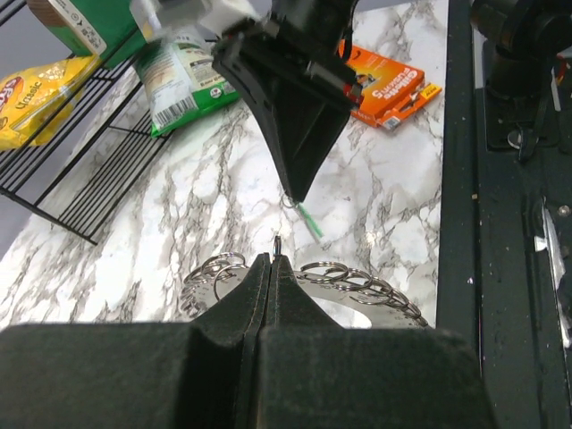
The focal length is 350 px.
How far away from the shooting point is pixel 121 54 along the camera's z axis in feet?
1.678

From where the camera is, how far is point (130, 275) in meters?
0.490

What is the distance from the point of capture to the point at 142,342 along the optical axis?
3.3 centimetres

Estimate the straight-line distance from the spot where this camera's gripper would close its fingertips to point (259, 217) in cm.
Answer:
32.2

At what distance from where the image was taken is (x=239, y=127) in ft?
1.903

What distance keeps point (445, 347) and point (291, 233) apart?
406mm

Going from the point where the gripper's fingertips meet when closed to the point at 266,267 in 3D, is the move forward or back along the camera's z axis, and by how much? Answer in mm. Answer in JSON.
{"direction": "back", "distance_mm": 22}

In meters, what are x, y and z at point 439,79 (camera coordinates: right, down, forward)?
(0.214, -0.198, 0.492)

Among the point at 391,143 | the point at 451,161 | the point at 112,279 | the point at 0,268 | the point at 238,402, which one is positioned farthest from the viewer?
the point at 0,268

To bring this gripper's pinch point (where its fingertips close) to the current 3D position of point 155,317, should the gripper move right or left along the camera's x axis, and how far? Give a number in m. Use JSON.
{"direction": "left", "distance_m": 0.161}

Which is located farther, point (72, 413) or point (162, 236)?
point (162, 236)

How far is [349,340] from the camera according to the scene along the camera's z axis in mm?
33

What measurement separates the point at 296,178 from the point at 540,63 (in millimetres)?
314

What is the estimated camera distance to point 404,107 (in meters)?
0.468

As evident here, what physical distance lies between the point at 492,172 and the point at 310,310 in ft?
1.274

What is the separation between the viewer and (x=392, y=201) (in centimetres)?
41.5

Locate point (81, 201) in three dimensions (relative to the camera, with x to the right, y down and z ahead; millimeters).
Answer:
(-365, -30, 613)

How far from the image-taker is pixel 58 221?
0.521 m

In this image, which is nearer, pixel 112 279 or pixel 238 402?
pixel 238 402

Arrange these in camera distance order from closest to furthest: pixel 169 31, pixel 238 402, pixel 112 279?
pixel 238 402, pixel 169 31, pixel 112 279

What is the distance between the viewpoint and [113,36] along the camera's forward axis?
49.4cm

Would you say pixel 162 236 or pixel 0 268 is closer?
pixel 162 236

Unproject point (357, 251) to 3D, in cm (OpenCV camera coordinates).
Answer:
(7.8, 3.7, 39.8)

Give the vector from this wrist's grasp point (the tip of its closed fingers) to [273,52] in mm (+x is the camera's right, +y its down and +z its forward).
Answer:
(-3, -127, 78)

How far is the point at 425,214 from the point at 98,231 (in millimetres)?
492

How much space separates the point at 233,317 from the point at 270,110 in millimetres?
191

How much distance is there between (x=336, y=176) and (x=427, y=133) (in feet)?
0.424
